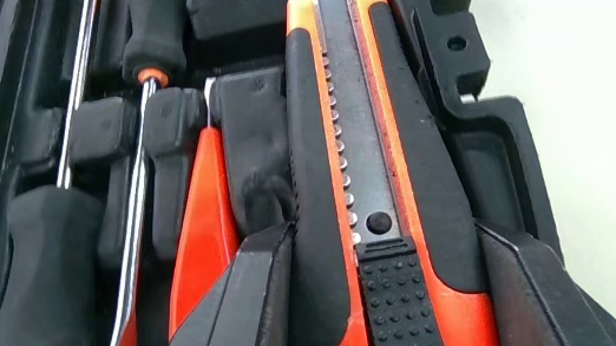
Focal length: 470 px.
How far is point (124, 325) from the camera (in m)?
0.108
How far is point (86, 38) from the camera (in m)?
0.147
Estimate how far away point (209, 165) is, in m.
0.119
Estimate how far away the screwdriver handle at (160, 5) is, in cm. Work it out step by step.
Physical size ~ 1.9 cm
Endpoints: (128, 1), (185, 9)
Size in pixels = sqrt((185 - 128)**2 + (9 - 1)**2) = 58 px
Depth = focal length * physical size / size in pixels = 470 * 1.9 / 58 = 15.4 cm
